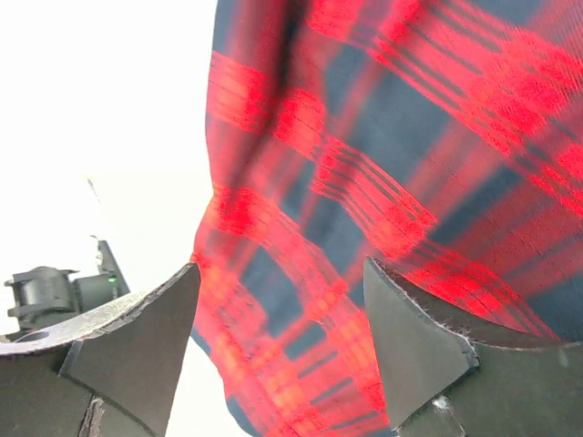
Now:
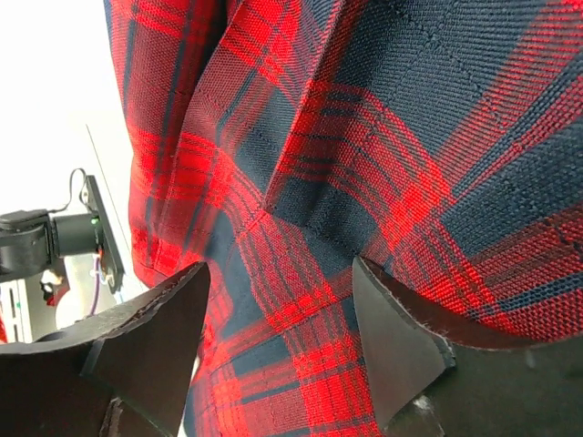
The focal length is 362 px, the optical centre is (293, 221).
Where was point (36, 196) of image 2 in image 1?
[57, 258]
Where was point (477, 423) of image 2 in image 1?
on the gripper
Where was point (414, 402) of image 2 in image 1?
on the gripper
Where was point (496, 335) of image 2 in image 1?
on the gripper
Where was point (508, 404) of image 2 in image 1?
on the gripper
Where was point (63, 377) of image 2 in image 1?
on the gripper
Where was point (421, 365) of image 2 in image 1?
on the gripper
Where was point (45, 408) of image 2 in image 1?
on the gripper
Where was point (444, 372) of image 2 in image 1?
on the gripper
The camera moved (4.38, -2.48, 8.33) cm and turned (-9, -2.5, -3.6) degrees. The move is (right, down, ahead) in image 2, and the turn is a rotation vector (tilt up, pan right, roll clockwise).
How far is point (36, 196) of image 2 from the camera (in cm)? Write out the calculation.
In image 1: (57, 258)
Lens distortion: small
Corrected for the turn = (57, 258) rotated by (9, 2.5, 3.6) degrees = (79, 187)
Shift in x = 79 − 36 = 43 px
Pixels from centre = 79 − 293 = -214 px
Depth = (focal length × move right − pixels from centre × move ahead) / shift = (362 × 4.38 − (-214) × 8.33) / 43 = (1585.56 − (-1782.62)) / 43 = 3368.18 / 43 = 78.3 cm
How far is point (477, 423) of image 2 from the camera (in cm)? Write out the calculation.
In image 1: it moves with the camera, so can't triangulate
Depth by eye ≈ 5.5 cm
